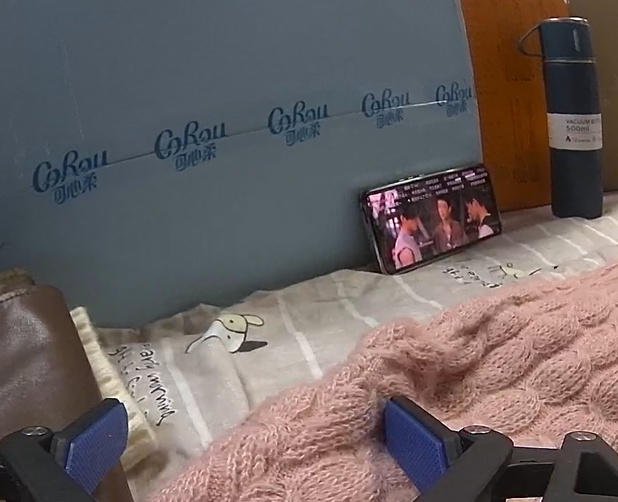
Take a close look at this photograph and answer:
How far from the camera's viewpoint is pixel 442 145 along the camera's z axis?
1.451 feet

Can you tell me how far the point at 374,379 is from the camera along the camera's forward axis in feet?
0.512

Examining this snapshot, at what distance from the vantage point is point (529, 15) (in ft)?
1.538

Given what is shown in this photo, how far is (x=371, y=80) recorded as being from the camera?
1.293ft

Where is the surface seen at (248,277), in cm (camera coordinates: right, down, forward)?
(-4.6, 2.0, 37.3)

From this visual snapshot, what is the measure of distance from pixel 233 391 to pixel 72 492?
7.03 inches

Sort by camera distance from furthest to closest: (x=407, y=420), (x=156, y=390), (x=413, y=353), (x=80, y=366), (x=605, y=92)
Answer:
(x=605, y=92), (x=156, y=390), (x=80, y=366), (x=413, y=353), (x=407, y=420)

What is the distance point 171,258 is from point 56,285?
0.086 metres

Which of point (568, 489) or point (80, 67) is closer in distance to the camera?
point (568, 489)

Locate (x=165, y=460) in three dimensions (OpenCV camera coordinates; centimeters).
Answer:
(-6.4, 9.4, 19.9)

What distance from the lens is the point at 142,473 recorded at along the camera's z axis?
0.191m

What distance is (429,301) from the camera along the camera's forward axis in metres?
0.335

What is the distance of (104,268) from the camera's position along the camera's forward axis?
0.320 meters

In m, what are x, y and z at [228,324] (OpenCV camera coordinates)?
(-0.051, 0.047, 0.308)

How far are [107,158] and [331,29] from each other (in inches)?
8.03

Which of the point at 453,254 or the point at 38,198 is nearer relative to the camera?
the point at 38,198

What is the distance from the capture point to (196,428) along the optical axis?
216mm

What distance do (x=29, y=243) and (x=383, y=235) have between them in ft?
0.897

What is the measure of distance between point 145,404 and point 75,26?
9.82 inches

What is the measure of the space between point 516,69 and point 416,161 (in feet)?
0.668

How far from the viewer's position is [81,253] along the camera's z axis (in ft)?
1.018

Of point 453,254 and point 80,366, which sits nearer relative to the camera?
point 80,366

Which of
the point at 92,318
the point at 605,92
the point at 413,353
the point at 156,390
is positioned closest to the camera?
the point at 413,353
